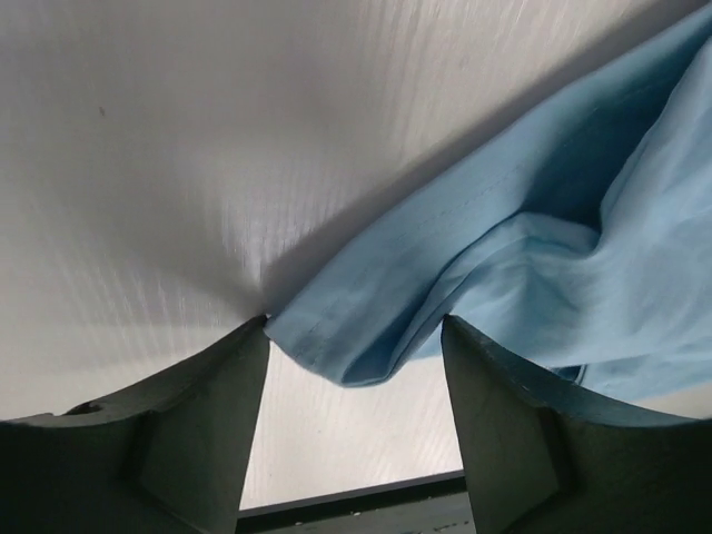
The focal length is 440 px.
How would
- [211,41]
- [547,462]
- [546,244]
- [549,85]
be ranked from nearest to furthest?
[547,462]
[211,41]
[549,85]
[546,244]

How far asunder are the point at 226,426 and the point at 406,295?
2.79 inches

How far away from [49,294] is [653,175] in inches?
6.73

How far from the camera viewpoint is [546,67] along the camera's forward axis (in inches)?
4.27

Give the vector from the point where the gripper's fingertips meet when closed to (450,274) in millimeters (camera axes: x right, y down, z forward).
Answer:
(33, -18, -5)

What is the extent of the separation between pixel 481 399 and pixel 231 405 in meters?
0.060

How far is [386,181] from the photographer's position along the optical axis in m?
0.122

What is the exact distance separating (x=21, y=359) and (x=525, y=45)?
0.567 feet

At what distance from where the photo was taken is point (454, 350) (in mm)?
131

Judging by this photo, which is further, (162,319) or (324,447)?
(324,447)

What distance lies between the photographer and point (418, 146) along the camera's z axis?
0.382ft

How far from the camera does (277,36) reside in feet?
0.299

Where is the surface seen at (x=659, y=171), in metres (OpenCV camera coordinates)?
(0.082, -0.028, 0.116)

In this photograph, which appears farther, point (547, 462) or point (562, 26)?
point (562, 26)

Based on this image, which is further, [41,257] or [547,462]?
[41,257]

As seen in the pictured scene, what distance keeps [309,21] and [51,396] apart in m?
0.152

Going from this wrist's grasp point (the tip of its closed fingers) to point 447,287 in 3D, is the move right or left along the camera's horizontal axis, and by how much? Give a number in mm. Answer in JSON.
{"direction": "right", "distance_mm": 33}

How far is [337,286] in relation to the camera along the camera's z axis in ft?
0.457

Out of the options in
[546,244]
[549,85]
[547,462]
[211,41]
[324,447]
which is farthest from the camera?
[324,447]

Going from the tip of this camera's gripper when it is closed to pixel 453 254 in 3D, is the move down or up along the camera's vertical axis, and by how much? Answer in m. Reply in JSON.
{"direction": "up", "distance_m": 0.025}

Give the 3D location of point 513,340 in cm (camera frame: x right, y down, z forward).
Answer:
(6.0, 2.4, 16.6)

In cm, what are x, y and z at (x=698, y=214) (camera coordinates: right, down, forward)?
(11.1, -2.0, 13.9)

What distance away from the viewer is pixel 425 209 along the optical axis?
0.129m

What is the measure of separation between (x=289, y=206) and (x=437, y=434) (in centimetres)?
17.6

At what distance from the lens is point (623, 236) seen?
0.123m

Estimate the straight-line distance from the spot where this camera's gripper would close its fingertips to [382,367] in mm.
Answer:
22

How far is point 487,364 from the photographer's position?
0.098 metres
